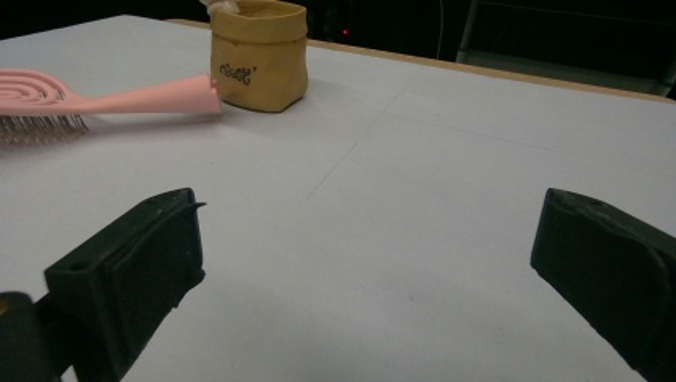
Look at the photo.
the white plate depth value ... not in the image
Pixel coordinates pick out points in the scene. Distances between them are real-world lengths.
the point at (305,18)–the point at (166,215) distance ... 25.0 cm
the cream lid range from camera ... cream lid not visible
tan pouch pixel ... (260,54)
